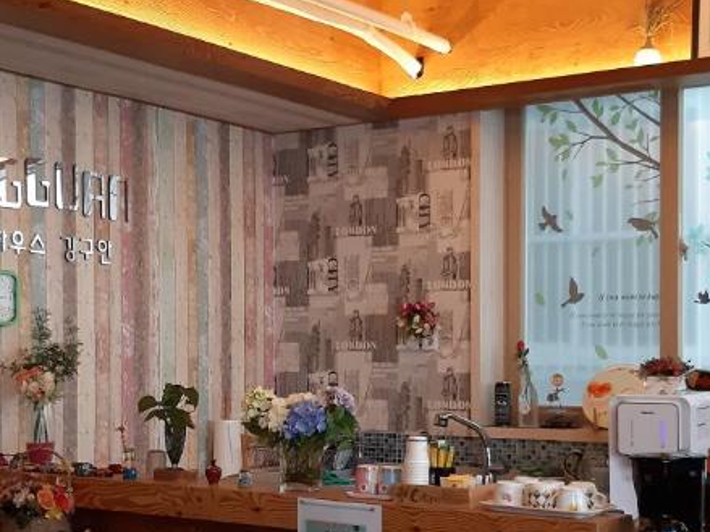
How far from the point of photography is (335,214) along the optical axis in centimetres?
677

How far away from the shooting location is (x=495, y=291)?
257 inches

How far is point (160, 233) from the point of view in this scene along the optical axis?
604 centimetres

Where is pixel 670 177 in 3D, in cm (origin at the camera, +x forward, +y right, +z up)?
(617, 150, 42)

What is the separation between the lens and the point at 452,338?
6.41m

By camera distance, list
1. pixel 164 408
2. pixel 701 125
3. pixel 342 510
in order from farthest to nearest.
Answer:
pixel 701 125 > pixel 164 408 > pixel 342 510

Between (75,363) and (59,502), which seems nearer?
(59,502)

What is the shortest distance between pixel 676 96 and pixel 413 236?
4.75 feet

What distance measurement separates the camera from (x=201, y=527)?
14.6 feet

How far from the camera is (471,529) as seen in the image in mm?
3721

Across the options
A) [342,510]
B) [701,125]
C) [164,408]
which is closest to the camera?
[342,510]

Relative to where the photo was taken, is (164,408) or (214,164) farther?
(214,164)

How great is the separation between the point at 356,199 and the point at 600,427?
1.78 metres

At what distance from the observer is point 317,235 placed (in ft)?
22.3

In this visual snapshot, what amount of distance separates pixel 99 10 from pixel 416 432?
2.84 m

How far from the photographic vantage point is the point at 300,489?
4293 mm

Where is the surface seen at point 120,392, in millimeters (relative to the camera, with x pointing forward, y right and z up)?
(5706, -1061, -571)

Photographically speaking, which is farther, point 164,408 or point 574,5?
point 574,5

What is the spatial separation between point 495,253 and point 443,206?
36 centimetres

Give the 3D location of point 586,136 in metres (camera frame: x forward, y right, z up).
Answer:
(6.44, 1.15, 0.64)

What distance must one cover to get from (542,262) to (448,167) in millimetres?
679

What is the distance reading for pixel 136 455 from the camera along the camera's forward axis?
5.71 metres

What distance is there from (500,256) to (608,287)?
1.95 feet
